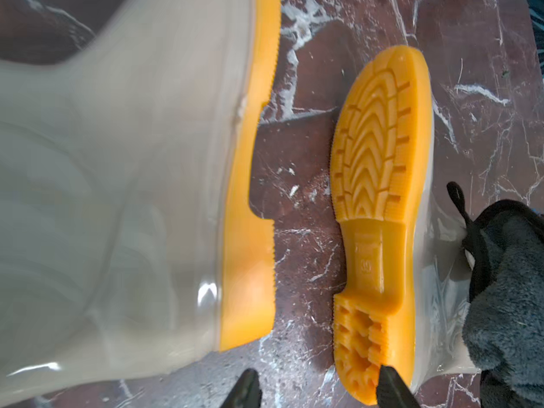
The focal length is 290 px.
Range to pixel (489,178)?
about 33.7 cm
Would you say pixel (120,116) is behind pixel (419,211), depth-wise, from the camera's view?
no
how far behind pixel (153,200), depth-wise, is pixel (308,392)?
about 7.9 cm
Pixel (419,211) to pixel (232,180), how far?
about 11.9 cm
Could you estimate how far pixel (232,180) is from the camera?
about 14.5 cm
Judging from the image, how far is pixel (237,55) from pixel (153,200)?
about 7.1 cm
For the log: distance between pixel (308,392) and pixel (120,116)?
about 20.8 cm
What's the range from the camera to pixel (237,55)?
about 13.8 cm
